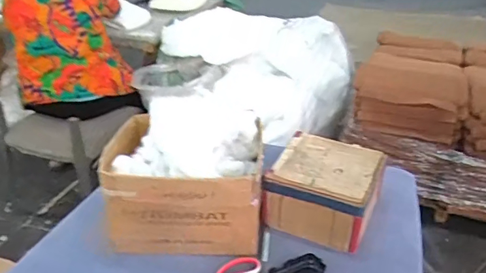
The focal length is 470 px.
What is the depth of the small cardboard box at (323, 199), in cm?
102.4
